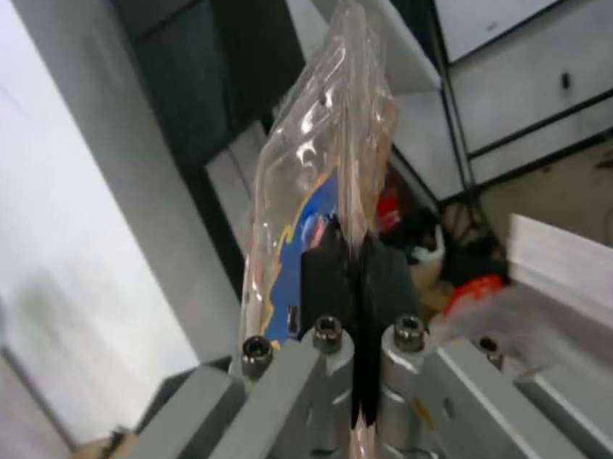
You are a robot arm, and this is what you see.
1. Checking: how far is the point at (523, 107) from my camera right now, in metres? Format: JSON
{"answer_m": 2.60}
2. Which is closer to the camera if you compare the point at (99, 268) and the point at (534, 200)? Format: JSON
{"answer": "point at (99, 268)"}
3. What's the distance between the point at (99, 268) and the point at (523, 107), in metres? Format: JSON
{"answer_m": 2.86}
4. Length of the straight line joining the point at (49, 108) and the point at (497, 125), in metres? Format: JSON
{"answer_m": 2.83}
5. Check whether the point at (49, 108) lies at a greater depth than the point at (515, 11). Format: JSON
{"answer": false}
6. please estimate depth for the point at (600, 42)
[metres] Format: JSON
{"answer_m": 2.38}
